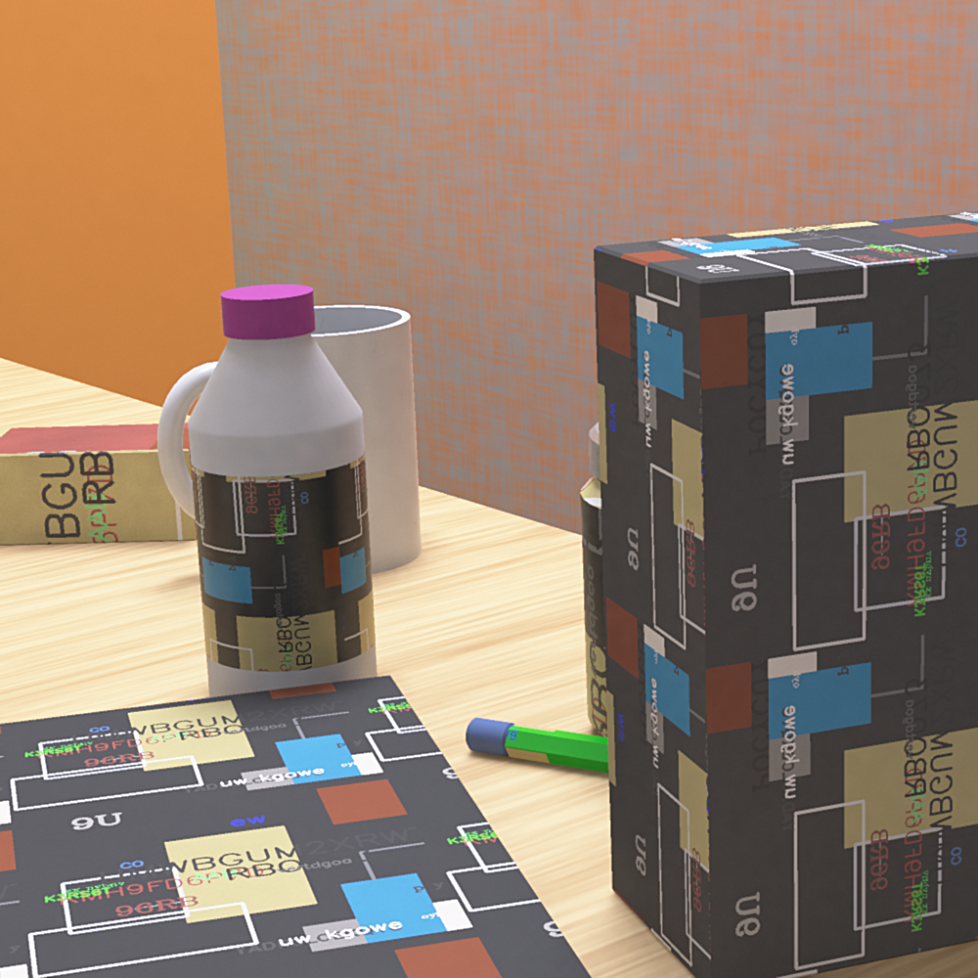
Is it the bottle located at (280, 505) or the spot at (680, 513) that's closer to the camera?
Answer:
The spot at (680, 513) is closer.
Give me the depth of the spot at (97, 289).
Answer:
The camera is 122.6 inches from the spot at (97, 289).
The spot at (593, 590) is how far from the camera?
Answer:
It's about 25.4 inches away.
